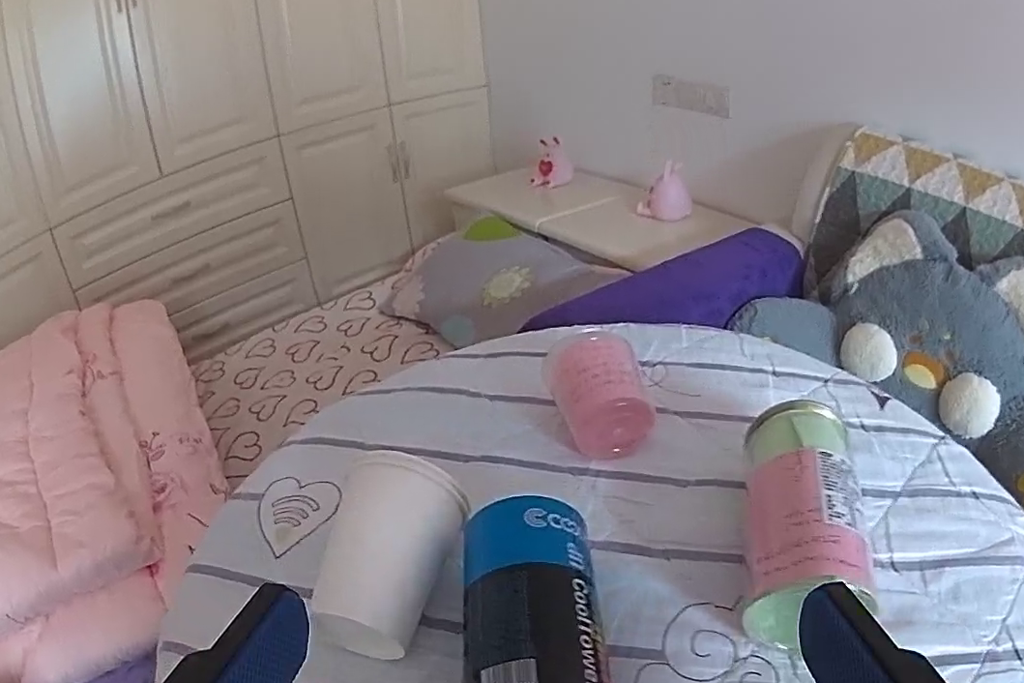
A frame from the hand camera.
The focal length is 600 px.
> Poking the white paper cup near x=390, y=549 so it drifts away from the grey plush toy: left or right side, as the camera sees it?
right
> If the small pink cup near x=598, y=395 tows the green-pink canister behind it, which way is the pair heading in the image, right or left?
left
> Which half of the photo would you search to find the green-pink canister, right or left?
right
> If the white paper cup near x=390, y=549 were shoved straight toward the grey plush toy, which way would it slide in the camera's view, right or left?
right
